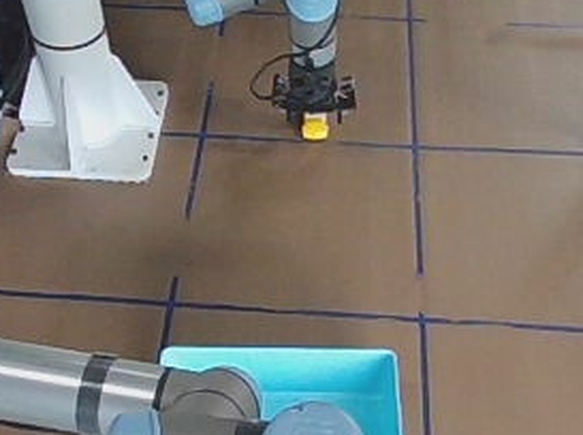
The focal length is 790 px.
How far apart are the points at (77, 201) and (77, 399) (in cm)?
76.4
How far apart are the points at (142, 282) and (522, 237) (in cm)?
64.3
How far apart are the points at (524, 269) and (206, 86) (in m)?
0.722
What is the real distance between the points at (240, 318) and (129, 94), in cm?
49.0
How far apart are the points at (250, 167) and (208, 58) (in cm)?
33.6
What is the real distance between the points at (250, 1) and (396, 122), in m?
0.385
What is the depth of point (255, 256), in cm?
131.2
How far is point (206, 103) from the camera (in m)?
1.538
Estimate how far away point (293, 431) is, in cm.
54.8
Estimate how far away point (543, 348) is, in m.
1.209
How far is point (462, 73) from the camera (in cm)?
159.3
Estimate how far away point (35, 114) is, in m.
1.465
